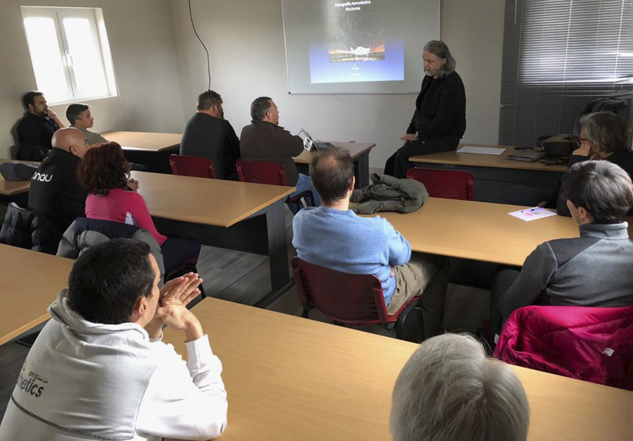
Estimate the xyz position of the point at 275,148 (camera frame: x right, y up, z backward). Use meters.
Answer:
(-0.34, 0.59, -4.05)

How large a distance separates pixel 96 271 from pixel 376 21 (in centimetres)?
566

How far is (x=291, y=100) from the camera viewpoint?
22.9ft

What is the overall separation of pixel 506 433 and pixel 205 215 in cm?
238

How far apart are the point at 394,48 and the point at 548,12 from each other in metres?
1.73

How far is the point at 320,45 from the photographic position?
6480 mm

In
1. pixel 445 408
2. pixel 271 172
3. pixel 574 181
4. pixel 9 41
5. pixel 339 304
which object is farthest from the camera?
pixel 9 41

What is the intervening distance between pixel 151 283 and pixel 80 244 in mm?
1441

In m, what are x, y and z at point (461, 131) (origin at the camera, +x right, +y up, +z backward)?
(1.27, 0.78, -4.31)

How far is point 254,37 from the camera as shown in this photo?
6.92 meters

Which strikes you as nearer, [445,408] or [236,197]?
[445,408]

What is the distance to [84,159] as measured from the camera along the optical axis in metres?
2.57

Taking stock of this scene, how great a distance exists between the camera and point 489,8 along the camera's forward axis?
211 inches

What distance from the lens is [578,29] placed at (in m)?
4.95

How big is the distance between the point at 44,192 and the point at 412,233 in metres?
2.17

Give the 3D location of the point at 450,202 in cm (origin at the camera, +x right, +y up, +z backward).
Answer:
(80, 10, -292)

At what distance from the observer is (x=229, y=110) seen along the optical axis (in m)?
7.46

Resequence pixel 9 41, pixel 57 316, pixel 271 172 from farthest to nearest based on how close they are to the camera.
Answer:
pixel 9 41 → pixel 271 172 → pixel 57 316

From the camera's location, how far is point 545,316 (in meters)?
1.46

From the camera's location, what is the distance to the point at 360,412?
1272 millimetres

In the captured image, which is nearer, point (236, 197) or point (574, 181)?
point (574, 181)

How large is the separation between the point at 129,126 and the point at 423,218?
5576 millimetres

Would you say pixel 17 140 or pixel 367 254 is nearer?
pixel 367 254
